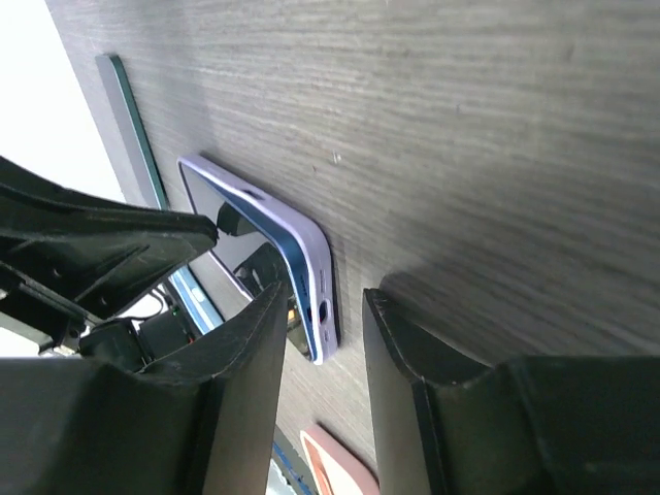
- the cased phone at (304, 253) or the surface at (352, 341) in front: The cased phone at (304, 253)
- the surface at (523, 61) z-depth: 2.9 inches
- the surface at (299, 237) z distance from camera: 6.2 inches
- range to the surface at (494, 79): 3.2 inches
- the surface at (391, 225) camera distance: 4.9 inches
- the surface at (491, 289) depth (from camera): 4.0 inches
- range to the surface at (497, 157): 3.4 inches
